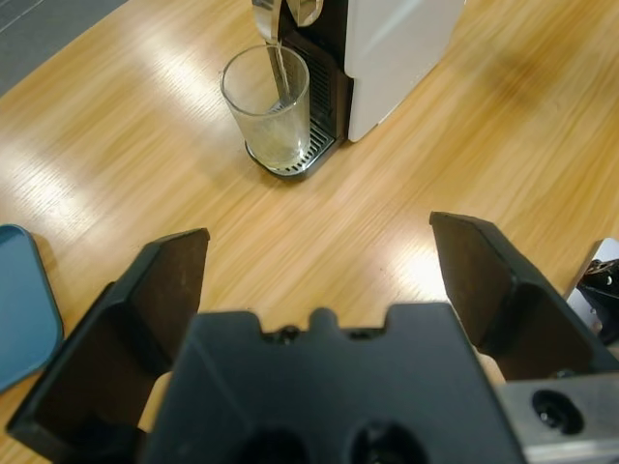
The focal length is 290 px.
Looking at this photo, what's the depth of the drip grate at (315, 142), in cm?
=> Measured from the camera, the drip grate at (315, 142) is 31.0 centimetres away.
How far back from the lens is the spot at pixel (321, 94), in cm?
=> The depth of the spot at pixel (321, 94) is 26.7 centimetres.
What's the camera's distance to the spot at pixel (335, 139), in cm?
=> Looking through the camera, the spot at pixel (335, 139) is about 31.2 centimetres away.
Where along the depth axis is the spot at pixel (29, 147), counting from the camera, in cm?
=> The distance from the camera to the spot at pixel (29, 147) is 34.8 centimetres.
